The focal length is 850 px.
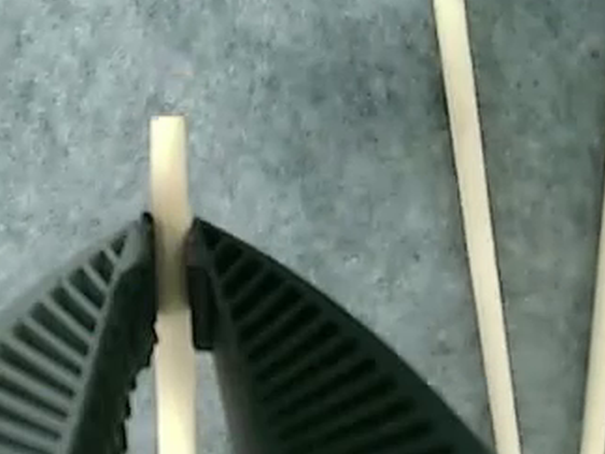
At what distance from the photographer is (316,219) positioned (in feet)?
0.617

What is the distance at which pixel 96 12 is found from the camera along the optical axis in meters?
0.166

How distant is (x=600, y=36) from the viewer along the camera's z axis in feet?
0.585

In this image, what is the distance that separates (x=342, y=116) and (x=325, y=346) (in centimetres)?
8.5

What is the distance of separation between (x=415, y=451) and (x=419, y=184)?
0.104 metres

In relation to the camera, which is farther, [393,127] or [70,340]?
[393,127]

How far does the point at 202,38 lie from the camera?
17.0 centimetres

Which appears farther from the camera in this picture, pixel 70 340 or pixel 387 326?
pixel 387 326

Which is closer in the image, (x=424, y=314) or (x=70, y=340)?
(x=70, y=340)

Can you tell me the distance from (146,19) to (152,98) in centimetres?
1.6

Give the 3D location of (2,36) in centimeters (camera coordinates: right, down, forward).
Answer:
(-6.1, -3.8, 16.6)

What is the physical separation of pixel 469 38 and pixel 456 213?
0.039 m

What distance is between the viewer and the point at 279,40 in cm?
17.1

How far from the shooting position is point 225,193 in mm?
184

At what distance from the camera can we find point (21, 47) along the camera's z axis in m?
0.167

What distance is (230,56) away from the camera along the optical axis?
0.172m

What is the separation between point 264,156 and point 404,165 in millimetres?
30

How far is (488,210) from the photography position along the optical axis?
0.191m

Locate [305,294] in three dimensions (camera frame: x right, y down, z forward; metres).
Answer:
(0.000, 0.009, 0.113)

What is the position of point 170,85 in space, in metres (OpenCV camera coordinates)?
(-0.027, -0.029, 0.173)
